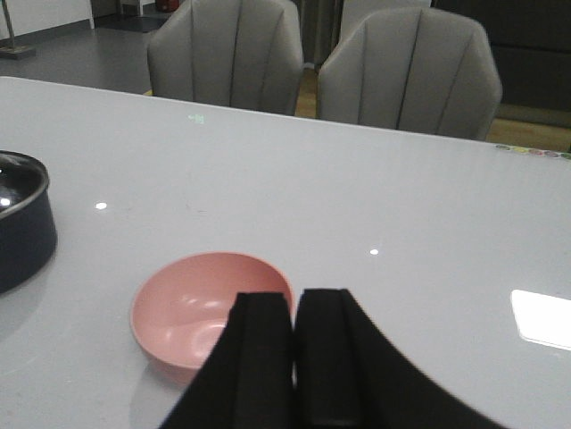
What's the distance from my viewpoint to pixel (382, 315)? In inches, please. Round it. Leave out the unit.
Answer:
17
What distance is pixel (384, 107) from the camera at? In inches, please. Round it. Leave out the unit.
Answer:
47
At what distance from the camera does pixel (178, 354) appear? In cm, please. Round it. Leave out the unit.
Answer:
38
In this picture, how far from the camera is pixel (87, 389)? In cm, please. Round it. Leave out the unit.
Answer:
36
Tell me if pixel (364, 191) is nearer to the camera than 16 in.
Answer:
No.
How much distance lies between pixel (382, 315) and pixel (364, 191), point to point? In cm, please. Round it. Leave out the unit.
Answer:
25
